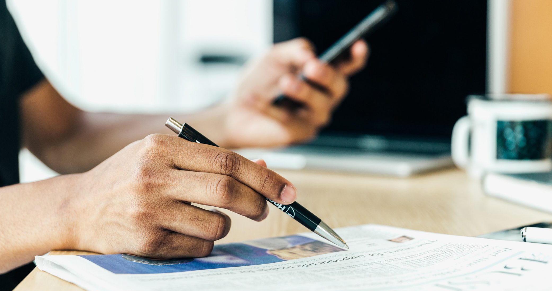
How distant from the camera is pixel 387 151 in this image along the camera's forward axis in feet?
3.97

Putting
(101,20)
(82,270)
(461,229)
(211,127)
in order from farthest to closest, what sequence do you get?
1. (101,20)
2. (211,127)
3. (461,229)
4. (82,270)

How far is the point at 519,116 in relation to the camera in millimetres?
861

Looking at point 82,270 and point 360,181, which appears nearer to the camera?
point 82,270

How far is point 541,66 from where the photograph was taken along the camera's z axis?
5.88 ft

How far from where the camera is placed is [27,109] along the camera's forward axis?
1.05m

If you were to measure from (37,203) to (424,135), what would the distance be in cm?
92

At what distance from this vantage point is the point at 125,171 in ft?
1.44

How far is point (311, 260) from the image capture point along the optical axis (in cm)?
42

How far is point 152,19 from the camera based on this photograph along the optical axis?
2.63m

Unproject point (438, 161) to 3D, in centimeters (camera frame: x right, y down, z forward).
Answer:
(31, 3, 104)

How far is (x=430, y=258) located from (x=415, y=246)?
40mm

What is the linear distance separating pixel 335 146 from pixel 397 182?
38cm

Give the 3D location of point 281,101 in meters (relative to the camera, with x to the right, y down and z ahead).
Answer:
(0.01, -0.08, 1.03)

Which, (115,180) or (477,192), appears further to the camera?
(477,192)

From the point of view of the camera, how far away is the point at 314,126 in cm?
105

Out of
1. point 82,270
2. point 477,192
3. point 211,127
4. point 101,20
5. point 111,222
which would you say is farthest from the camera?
point 101,20

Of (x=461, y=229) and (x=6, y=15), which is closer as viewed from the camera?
(x=461, y=229)

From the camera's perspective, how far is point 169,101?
108 inches

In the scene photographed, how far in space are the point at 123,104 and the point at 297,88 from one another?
1715 mm

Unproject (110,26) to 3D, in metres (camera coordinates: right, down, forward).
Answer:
(-0.74, -0.53, 2.41)

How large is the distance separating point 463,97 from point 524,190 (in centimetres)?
50

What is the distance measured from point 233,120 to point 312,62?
20 cm
